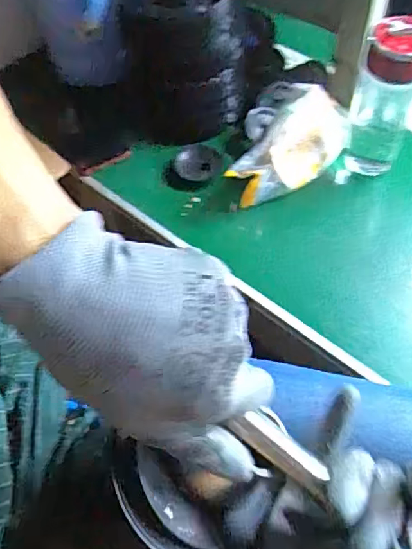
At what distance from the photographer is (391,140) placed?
25.24 inches

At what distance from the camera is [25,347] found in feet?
1.333

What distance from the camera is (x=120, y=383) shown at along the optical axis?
0.734 ft

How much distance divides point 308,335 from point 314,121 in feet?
0.940

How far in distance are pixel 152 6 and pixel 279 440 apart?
1.816 feet

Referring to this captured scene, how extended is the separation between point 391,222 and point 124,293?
19.27 inches

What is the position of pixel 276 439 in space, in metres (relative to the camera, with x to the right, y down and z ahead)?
(0.037, 0.088, 0.270)

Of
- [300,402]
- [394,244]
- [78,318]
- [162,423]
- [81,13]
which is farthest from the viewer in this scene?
[81,13]

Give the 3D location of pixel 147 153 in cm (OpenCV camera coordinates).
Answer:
(-7.8, -16.2, 69.1)

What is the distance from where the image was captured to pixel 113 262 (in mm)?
225

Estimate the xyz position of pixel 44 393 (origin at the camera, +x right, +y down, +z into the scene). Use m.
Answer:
(-0.122, 0.090, 0.385)

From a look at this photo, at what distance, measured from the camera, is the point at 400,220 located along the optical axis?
626 mm

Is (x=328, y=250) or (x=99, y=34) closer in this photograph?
(x=328, y=250)

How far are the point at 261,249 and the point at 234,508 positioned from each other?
39.5cm

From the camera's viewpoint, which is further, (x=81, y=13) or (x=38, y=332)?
(x=81, y=13)

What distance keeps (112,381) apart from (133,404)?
16 millimetres

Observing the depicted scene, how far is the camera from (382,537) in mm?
264

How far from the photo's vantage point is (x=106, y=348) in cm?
21.5

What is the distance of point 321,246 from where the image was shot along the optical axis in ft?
2.075

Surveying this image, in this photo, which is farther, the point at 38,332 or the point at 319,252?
the point at 319,252

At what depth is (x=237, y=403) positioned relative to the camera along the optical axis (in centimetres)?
23.3

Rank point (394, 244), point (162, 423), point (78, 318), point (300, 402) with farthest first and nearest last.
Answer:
1. point (394, 244)
2. point (300, 402)
3. point (162, 423)
4. point (78, 318)

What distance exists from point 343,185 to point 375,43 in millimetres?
165
